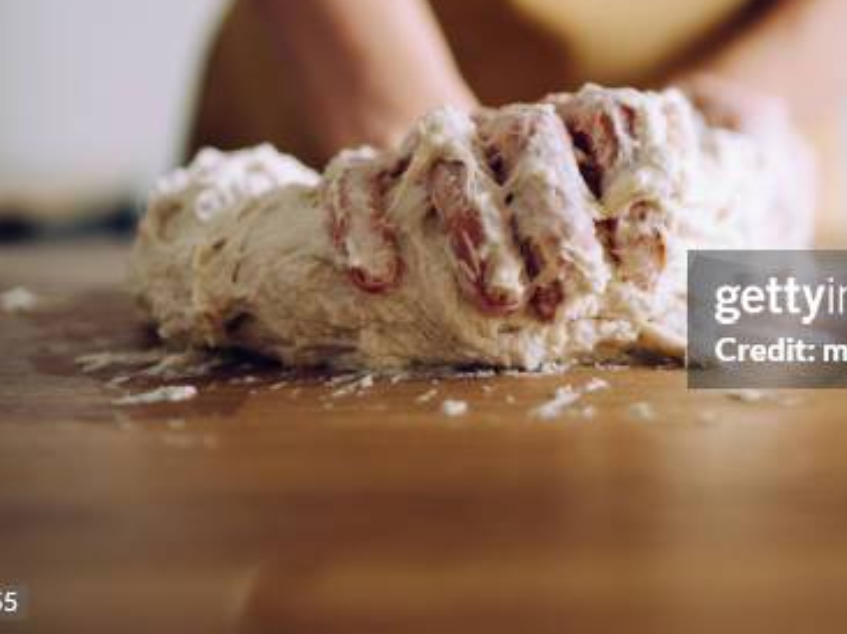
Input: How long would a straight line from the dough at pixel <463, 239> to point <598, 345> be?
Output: Approximately 51 mm.
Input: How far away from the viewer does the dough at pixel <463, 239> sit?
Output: Approximately 384 mm.
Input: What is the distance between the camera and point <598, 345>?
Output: Approximately 411 mm.
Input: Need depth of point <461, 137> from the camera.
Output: Approximately 393 mm.
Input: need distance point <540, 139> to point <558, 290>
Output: Approximately 36 mm.
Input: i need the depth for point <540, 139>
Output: Approximately 386 mm.
